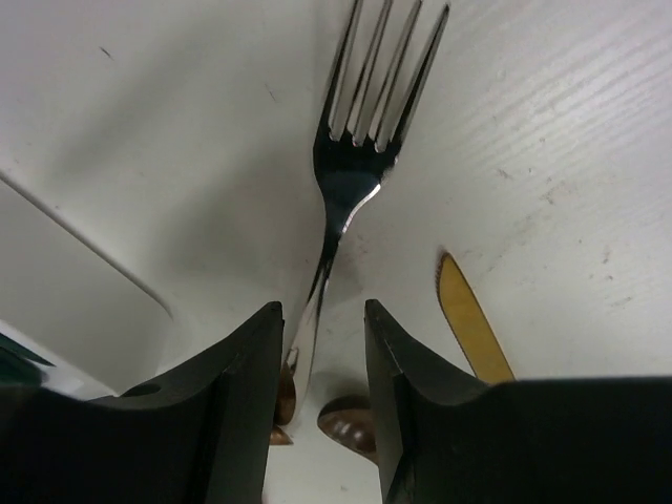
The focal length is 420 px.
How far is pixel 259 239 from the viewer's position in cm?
14.6

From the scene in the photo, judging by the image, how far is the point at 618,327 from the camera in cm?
16.3

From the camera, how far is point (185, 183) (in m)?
0.13

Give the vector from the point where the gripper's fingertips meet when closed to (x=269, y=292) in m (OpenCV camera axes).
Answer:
(-0.021, -0.005, 0.011)

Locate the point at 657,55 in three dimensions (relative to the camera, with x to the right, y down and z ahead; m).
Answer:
(0.083, -0.052, 0.107)

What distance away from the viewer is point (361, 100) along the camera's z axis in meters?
0.12

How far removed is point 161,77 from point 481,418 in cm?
11.9

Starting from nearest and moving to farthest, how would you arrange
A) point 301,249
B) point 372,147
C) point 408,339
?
point 408,339 → point 372,147 → point 301,249

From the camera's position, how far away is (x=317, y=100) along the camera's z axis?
0.384 ft

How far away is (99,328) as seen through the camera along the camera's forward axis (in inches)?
5.57

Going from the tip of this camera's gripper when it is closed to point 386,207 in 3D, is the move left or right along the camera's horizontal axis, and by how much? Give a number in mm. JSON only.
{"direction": "right", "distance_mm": 21}

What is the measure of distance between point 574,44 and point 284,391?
0.17m

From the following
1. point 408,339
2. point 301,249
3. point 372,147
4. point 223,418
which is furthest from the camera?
point 301,249

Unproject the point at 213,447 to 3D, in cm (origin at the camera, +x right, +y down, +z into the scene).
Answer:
(-2.0, 3.1, 6.5)

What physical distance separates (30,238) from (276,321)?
89 mm

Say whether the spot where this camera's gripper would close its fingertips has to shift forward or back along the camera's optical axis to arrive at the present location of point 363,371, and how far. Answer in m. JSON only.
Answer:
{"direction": "forward", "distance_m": 0.036}

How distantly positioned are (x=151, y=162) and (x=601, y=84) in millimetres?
133

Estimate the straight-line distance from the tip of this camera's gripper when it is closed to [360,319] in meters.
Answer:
0.02

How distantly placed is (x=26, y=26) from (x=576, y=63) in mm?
147

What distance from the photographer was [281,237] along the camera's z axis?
0.476 feet

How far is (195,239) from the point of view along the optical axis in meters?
0.15

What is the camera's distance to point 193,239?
0.15m

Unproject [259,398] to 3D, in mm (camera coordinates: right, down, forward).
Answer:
(-19, 35, 101)

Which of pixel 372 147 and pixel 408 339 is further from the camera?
pixel 372 147

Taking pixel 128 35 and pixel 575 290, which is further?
pixel 575 290

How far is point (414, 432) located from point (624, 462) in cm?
2.2

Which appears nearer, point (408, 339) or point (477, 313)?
point (408, 339)
